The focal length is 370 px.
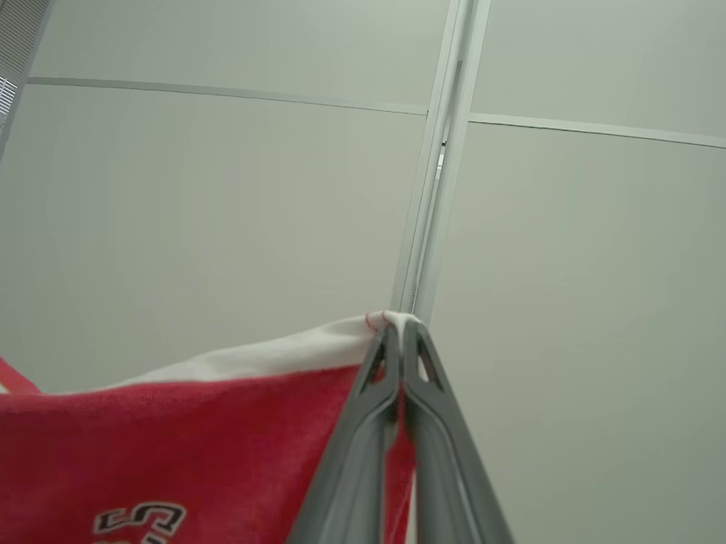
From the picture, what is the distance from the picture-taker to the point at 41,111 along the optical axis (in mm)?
939

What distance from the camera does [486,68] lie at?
0.682 metres

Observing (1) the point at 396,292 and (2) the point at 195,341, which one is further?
(2) the point at 195,341

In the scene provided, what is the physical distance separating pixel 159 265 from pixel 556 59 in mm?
840

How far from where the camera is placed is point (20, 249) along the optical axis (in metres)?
0.875

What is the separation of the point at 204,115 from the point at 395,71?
40.7 cm

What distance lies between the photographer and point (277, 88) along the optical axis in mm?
800

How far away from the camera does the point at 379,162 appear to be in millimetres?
718

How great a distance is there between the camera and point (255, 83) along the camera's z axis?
0.815m

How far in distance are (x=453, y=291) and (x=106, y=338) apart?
691 millimetres

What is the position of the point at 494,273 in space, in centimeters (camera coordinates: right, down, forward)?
(22.1, 0.3, 61.3)

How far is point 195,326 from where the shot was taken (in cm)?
73.9

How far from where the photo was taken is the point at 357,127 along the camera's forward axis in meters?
0.742

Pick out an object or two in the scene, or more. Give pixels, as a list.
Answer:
- garment [141, 446]

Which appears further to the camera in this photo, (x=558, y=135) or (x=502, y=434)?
(x=558, y=135)

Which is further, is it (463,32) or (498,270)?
(463,32)

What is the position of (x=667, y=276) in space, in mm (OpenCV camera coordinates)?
(475, 6, 540)

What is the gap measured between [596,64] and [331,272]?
587mm
